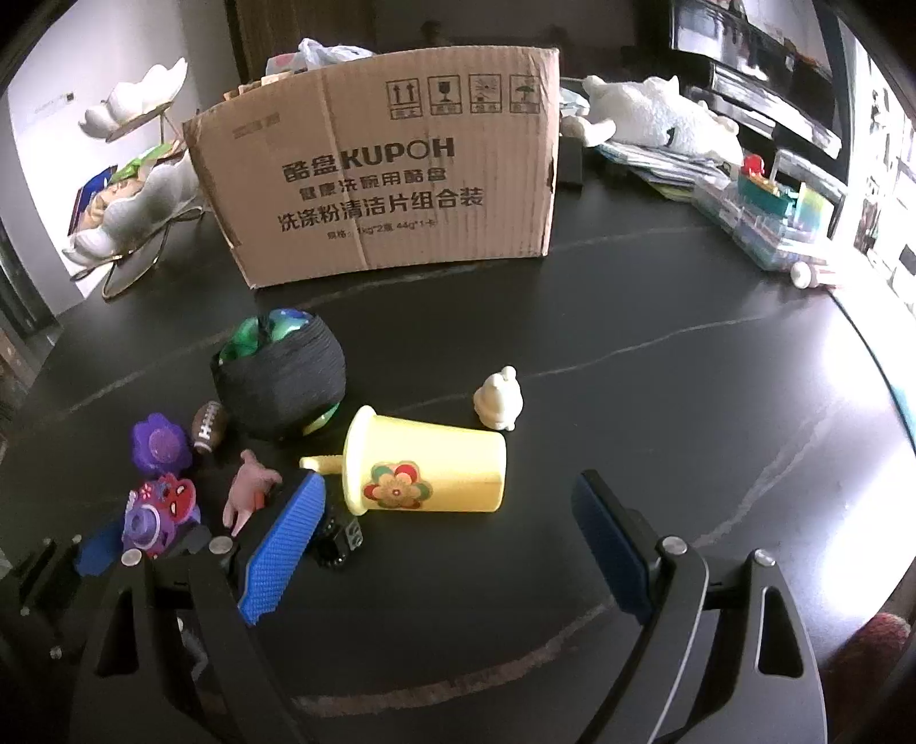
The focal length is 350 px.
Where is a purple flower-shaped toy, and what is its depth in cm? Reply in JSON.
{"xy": [160, 443], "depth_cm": 13.5}
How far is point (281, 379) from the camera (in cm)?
12.4
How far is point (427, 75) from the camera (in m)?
0.133
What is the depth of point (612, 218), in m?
0.278
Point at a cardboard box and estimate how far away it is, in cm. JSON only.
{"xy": [421, 156], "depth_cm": 17.3}
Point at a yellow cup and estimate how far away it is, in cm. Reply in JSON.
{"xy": [395, 463], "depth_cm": 11.5}
